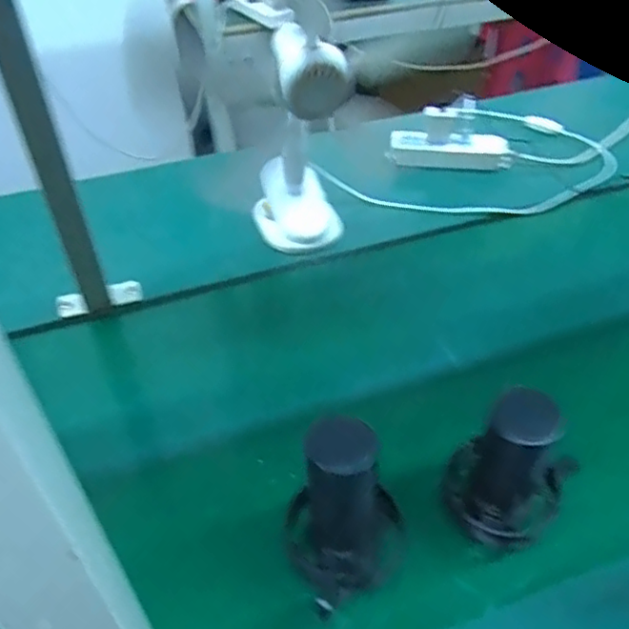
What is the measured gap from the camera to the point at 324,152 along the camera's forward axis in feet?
3.120

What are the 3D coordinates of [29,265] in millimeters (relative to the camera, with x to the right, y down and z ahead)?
(-493, -85, 1116)

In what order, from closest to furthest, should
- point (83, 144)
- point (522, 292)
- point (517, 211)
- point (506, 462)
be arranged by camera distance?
point (506, 462) < point (522, 292) < point (517, 211) < point (83, 144)

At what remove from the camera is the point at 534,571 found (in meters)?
0.571

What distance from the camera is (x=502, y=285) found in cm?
88.9

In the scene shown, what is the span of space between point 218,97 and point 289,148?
922 millimetres

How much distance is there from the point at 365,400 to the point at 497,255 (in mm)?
362

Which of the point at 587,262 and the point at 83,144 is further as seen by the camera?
the point at 83,144

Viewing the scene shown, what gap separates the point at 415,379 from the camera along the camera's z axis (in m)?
0.720

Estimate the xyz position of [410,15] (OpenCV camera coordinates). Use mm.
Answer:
(212, -662, 1431)

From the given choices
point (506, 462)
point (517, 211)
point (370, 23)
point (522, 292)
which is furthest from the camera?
point (370, 23)

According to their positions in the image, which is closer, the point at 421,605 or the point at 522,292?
the point at 421,605

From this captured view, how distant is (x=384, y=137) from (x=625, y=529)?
70.7cm

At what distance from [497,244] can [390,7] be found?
77.0 cm

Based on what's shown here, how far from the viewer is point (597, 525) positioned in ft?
1.980

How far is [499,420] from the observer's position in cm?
50.2

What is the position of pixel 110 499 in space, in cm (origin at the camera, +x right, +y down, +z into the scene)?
(-19.6, 17.8, 62.1)

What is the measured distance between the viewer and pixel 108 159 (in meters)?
1.818

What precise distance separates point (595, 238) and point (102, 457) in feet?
2.400

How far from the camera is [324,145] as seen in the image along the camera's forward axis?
0.965 meters

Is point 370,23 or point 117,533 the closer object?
point 117,533

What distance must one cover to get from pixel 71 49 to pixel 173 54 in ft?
0.825

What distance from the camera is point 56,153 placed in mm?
685
